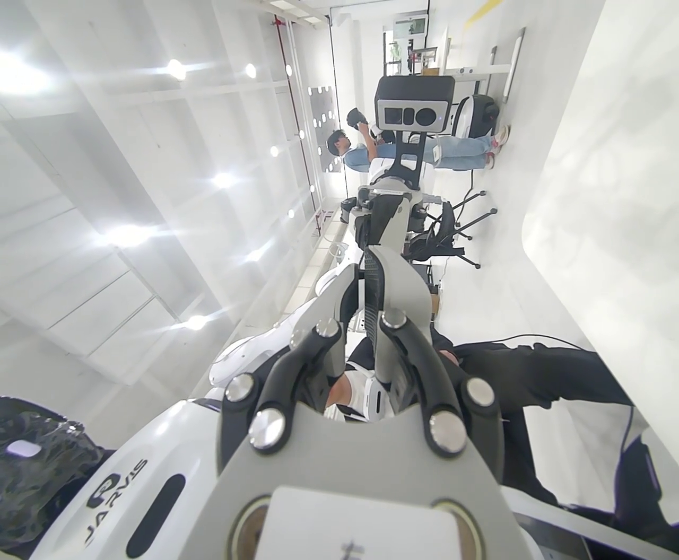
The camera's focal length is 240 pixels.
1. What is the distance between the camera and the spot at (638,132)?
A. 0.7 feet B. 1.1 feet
A. 0.7 feet
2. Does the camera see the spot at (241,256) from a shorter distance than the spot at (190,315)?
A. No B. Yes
A. No
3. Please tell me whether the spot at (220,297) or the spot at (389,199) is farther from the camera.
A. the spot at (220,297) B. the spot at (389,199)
A. the spot at (220,297)
